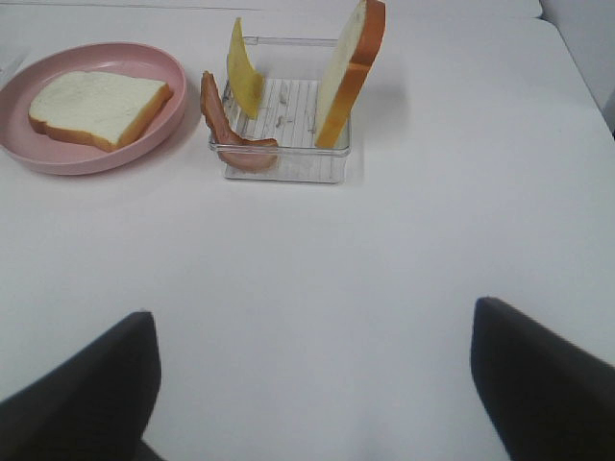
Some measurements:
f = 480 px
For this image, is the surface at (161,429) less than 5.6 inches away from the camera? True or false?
false
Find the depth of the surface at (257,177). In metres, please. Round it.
0.48
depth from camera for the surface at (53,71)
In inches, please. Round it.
22
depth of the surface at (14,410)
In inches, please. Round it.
3
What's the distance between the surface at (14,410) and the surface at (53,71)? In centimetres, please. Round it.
59
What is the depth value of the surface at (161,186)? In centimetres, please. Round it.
47
